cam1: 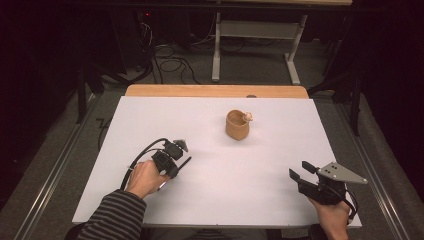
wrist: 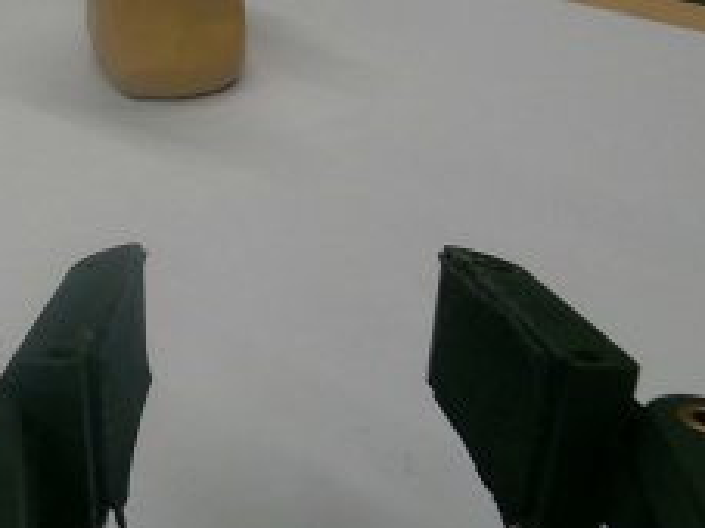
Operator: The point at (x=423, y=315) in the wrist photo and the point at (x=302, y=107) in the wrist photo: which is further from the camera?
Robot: the point at (x=302, y=107) in the wrist photo
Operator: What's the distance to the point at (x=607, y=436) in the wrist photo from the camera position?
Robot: 0.080 meters
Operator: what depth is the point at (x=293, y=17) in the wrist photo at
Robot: 0.365 meters
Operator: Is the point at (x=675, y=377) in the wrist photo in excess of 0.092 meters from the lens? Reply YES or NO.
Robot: YES
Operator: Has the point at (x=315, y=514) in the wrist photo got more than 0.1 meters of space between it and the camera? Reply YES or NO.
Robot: YES
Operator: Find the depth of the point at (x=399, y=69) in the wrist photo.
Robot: 0.336 meters
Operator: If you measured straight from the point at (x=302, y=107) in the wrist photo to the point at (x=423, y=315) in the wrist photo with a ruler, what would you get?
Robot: 0.126 meters
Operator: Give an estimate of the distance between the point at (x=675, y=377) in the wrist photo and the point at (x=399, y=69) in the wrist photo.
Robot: 0.188 meters
